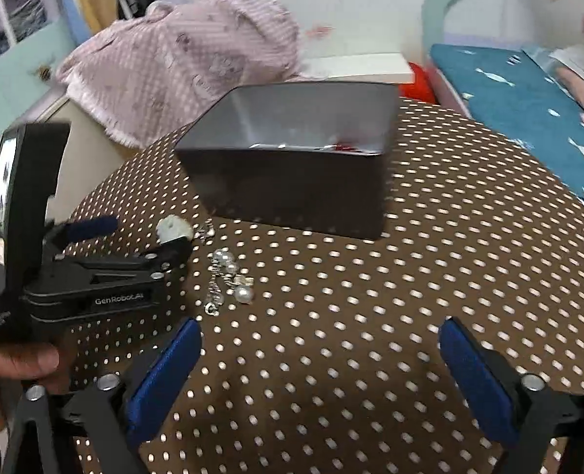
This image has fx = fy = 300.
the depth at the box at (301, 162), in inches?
6.3 inches
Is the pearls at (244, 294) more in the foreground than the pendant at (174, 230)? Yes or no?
yes
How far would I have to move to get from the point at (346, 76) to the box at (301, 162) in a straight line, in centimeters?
112.1 centimeters
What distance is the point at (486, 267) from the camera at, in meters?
0.158 meters
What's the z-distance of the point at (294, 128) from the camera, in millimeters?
254 millimeters
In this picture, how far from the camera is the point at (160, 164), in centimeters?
31.8 centimeters
